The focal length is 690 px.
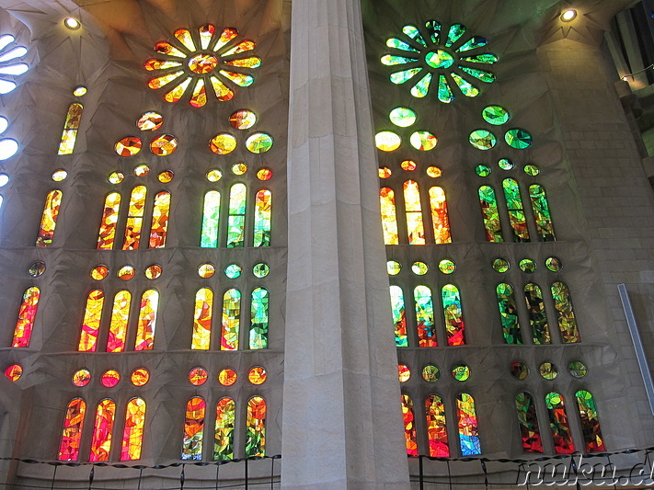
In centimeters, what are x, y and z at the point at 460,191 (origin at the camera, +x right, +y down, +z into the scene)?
(351, -140, 1835)

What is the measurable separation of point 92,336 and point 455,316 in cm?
877

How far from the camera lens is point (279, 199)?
18215 millimetres

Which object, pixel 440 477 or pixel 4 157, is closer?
pixel 440 477

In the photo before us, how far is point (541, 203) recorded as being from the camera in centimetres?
1867

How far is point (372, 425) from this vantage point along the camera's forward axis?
649cm

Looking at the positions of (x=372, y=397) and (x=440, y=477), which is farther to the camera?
(x=440, y=477)

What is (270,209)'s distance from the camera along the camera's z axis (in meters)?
18.4

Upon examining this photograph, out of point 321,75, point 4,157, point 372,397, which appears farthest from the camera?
point 4,157

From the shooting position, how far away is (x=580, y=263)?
16878 millimetres

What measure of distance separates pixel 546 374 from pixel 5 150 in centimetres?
1522

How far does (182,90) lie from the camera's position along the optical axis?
67.3ft

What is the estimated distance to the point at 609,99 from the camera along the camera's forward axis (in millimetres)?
18575

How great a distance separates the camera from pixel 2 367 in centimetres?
1545

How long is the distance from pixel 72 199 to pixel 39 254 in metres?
1.67

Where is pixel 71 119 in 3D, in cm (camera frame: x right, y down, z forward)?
(-735, -362, 1982)

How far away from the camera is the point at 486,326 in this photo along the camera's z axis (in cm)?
1643

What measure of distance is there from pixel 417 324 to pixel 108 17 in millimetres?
12264

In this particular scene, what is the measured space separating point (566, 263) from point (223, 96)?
10.6 metres

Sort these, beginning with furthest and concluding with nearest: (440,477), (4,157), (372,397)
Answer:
(4,157)
(440,477)
(372,397)

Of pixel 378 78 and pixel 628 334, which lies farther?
pixel 378 78

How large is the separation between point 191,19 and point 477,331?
12.8m

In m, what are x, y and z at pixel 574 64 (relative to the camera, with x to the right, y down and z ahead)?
(6.83, -4.98, 19.31)
